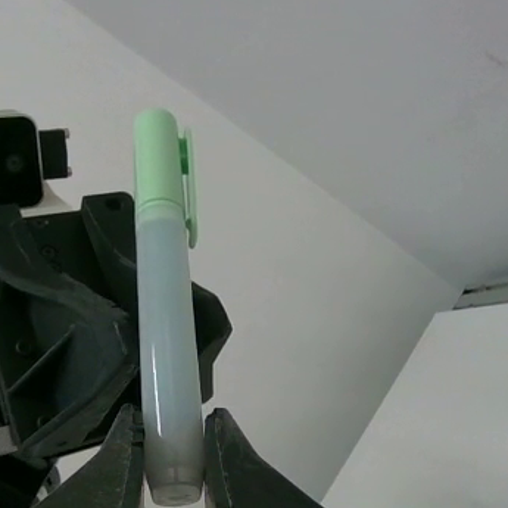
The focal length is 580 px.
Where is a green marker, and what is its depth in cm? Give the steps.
Pixel: (165, 192)
Endpoints: (139, 308), (192, 306)
Span in the image = sqrt((192 - 139)**2 + (308 - 306)**2) = 53 px
Real span ~ 1.3 cm
Distance = focal length * real span / span in the image = 580 * 1.3 / 53 = 14.2 cm
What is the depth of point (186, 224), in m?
0.156
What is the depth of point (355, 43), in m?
0.549
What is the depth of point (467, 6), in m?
0.442
